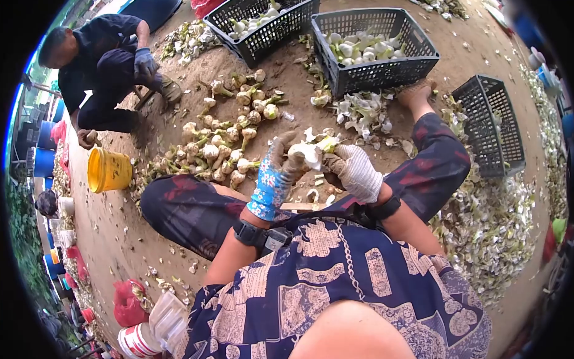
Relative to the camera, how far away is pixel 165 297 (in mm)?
785

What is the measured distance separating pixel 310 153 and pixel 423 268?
24.7 centimetres

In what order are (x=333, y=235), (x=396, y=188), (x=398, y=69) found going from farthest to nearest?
(x=398, y=69), (x=396, y=188), (x=333, y=235)

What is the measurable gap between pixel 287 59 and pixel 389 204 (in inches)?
29.37

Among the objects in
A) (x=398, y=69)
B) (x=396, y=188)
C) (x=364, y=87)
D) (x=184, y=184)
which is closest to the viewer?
(x=184, y=184)

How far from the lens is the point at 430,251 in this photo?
25.5 cm

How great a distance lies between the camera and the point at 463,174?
309 mm

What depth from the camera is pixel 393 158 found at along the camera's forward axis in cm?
64.4

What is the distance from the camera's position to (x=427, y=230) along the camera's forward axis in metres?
0.280

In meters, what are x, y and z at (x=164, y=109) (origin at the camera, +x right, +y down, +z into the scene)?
(-0.674, -0.386, 0.836)

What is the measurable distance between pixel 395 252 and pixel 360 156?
157mm

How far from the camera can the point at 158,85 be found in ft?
2.186

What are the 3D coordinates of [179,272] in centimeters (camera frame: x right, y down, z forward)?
(-58.2, 49.5, 80.7)

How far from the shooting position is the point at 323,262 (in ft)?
0.825

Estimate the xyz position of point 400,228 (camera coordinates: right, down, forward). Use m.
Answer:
(0.199, 0.086, 0.285)

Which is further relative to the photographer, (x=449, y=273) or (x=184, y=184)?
(x=184, y=184)

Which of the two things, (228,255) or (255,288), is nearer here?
(255,288)

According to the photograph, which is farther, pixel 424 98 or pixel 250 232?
pixel 424 98

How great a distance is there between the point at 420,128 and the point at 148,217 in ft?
2.468

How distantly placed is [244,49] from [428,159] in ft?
2.385

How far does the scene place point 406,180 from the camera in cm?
39.7

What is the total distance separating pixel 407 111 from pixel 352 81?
27.6 centimetres

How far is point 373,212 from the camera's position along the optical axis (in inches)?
12.11
